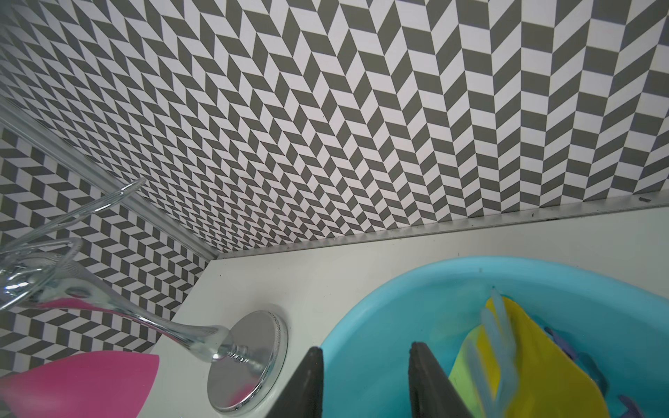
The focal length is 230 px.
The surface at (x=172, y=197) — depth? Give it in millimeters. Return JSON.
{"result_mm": 546}
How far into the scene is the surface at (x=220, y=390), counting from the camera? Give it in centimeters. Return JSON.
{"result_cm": 35.7}
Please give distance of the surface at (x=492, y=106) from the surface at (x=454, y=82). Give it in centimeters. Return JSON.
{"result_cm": 5.1}
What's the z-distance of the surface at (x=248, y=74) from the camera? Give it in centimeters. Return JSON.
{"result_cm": 29.4}
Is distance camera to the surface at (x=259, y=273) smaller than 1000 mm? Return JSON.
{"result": true}
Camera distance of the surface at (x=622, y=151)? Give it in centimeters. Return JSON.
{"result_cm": 26.4}
